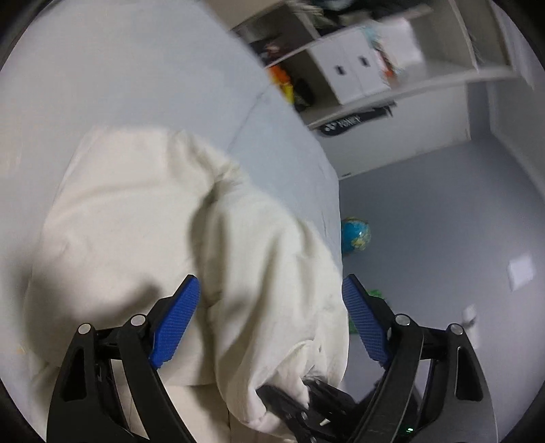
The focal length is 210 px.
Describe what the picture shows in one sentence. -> A black gripper with blue finger pads is over crumpled white cloth on a pale grey surface, with white shelving and a small globe-like ball in the background.
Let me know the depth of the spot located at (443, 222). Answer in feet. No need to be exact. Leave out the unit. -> 4
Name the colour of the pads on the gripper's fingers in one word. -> Blue
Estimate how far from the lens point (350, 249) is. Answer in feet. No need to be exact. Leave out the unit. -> 5
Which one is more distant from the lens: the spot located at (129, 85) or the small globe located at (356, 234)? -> small globe
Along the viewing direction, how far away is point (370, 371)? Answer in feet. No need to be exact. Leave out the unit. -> 3
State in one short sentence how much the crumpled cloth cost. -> I can't tell the cloth's price from the photo.
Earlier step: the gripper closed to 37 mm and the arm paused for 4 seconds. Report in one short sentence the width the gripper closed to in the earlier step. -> The gripper closed to 37 mm.
